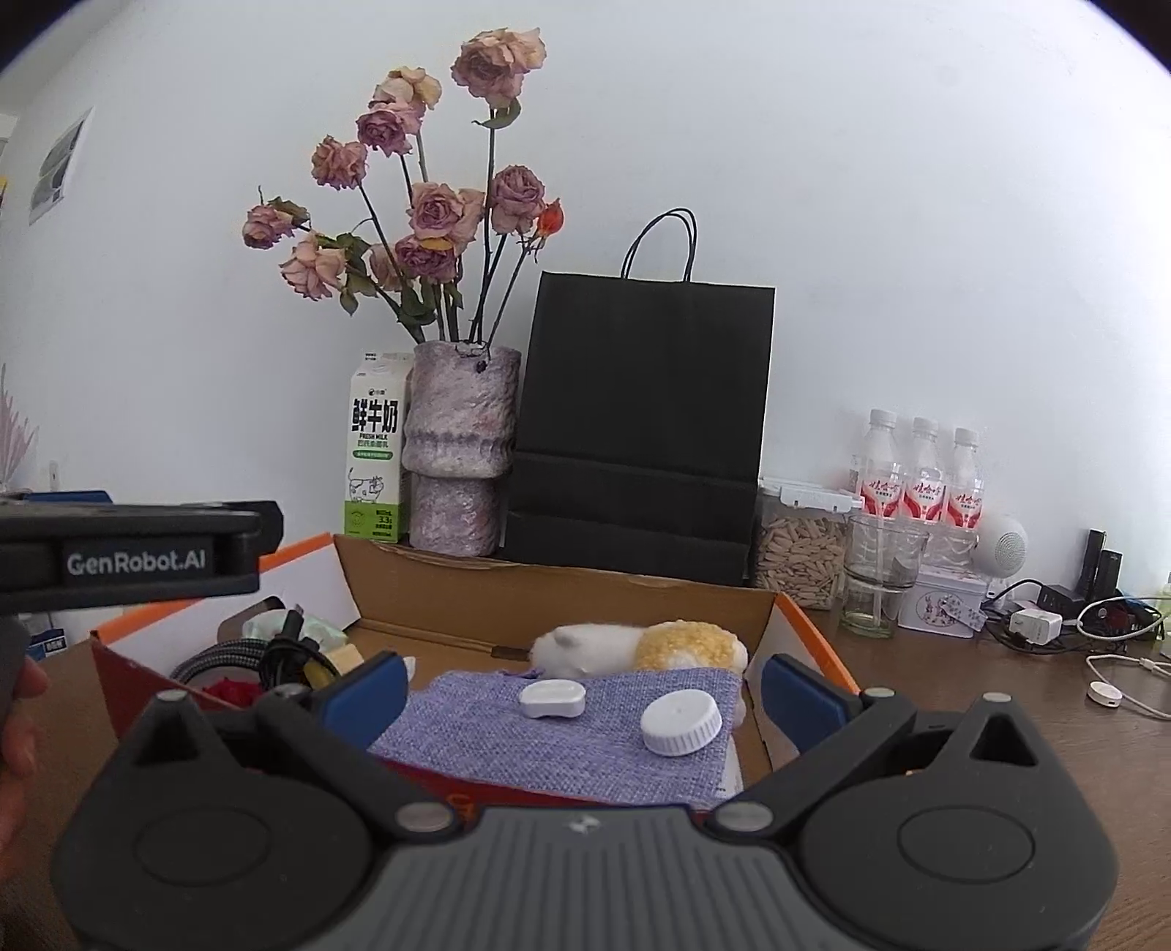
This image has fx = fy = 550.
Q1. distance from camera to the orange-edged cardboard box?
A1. 36.6 centimetres

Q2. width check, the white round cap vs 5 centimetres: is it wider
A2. no

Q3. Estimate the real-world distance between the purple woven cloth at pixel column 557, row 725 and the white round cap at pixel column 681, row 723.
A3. 5.5 centimetres

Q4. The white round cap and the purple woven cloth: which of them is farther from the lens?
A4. the purple woven cloth

